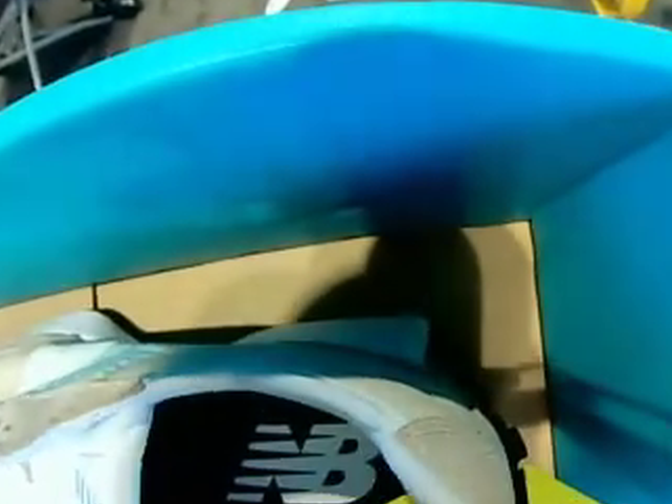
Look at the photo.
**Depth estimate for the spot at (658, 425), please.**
8.6 centimeters

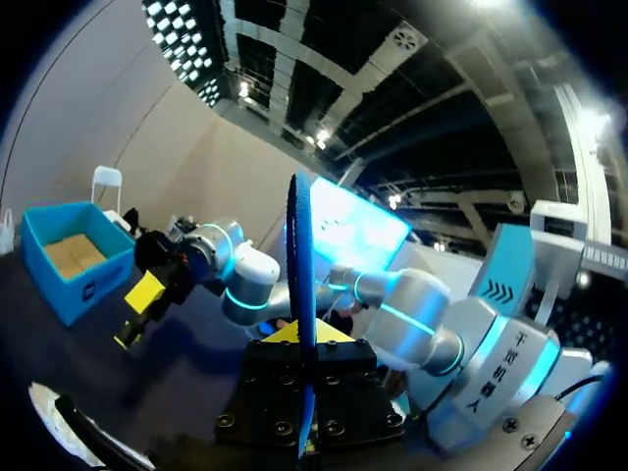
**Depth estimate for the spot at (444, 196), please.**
653.0 centimeters

